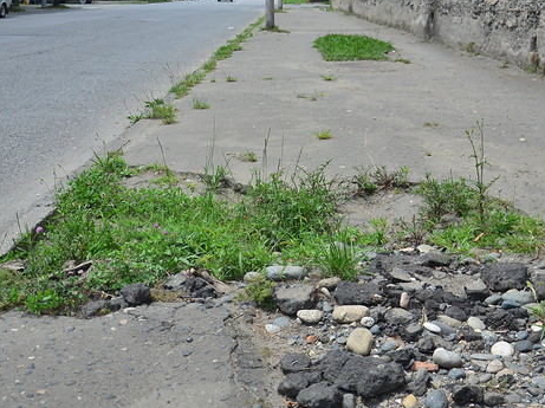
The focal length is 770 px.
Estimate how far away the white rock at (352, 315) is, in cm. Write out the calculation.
Edge pixels: (331, 314), (368, 314)
Actual span ≈ 14.4 cm
Apparent span = 368 - 331 = 37 px
Depth = focal length * actual span / apparent span = 770 * 14.4 / 37 = 299.7 cm
